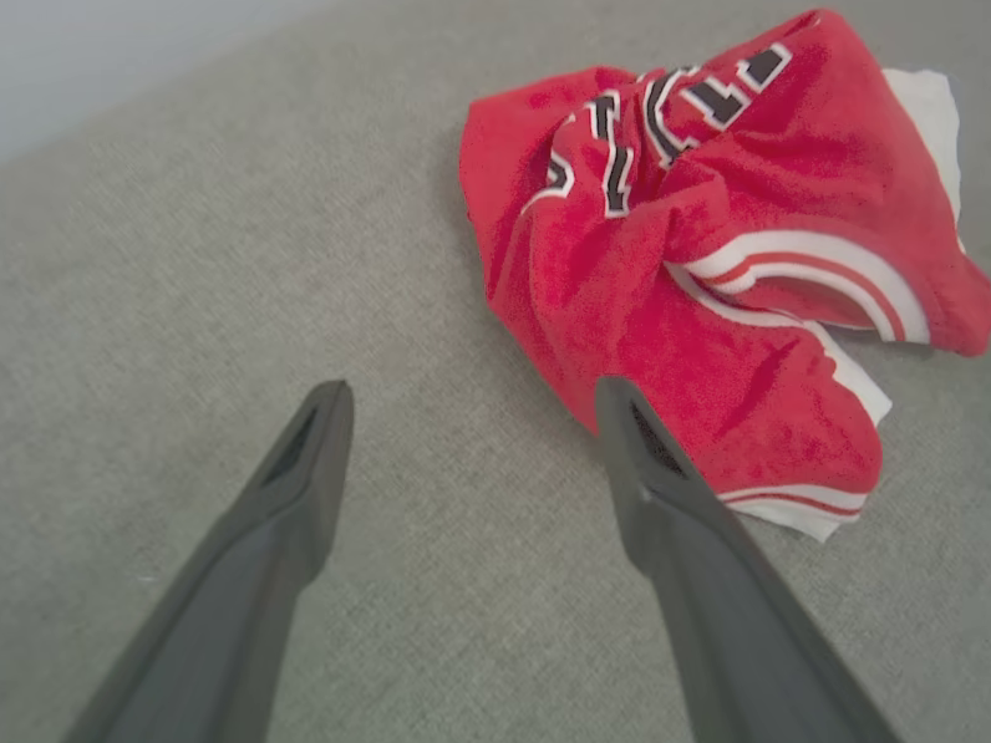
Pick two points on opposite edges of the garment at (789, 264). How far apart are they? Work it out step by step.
Actual size ≈ 16.3 cm
Edges: (533, 364), (955, 201)
Size in the image = √((955 − 533)² + (364 − 201)²) = 452 px
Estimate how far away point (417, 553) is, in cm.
19.4
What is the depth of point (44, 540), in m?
0.187
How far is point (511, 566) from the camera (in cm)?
19.5
